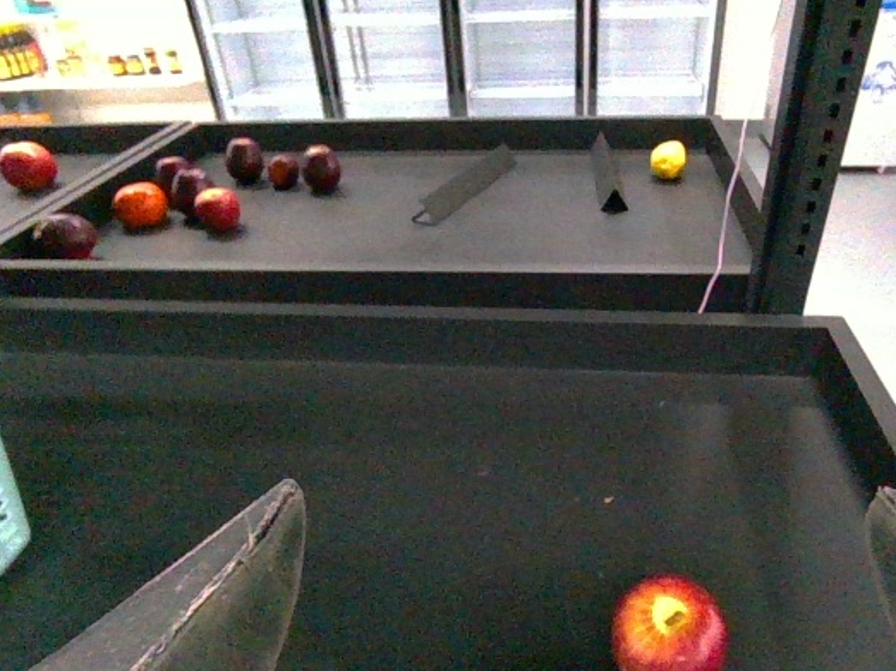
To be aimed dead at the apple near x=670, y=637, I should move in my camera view down.
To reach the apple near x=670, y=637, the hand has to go right.
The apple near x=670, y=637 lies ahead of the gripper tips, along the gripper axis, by 8.9 inches.
